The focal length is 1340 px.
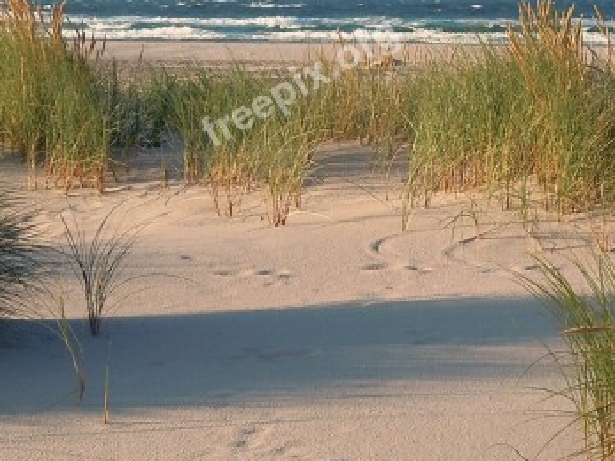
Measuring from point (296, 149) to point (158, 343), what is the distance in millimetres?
3508

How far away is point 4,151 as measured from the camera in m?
10.1

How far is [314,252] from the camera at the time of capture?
7022 mm

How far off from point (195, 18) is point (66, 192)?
4368 centimetres

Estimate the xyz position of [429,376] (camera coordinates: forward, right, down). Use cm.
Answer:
(488, 44, 53)

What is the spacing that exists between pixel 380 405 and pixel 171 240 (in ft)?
10.4

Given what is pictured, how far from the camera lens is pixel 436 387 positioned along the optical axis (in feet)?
15.6

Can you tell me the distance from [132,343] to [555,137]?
315 cm

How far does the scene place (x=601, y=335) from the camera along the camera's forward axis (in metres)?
3.47

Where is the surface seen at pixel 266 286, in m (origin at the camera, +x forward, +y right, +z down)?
(6.43, -0.19, 0.26)

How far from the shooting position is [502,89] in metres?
8.39

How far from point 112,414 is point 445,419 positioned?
3.66 feet

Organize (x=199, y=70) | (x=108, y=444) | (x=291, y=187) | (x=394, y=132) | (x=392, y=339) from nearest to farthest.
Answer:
(x=108, y=444) → (x=392, y=339) → (x=291, y=187) → (x=394, y=132) → (x=199, y=70)

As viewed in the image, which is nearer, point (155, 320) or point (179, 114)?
point (155, 320)

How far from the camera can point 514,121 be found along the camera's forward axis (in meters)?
7.90

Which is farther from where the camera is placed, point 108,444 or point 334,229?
point 334,229

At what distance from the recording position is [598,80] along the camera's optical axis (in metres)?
8.20

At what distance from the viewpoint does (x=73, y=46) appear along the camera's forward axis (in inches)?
419

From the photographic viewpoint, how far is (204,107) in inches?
403

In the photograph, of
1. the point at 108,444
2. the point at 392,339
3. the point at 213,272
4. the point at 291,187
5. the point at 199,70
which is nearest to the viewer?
the point at 108,444

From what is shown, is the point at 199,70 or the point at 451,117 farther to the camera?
the point at 199,70

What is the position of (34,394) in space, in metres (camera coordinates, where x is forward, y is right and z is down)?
(4.77, -0.96, 0.57)

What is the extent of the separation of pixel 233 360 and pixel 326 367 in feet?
1.28
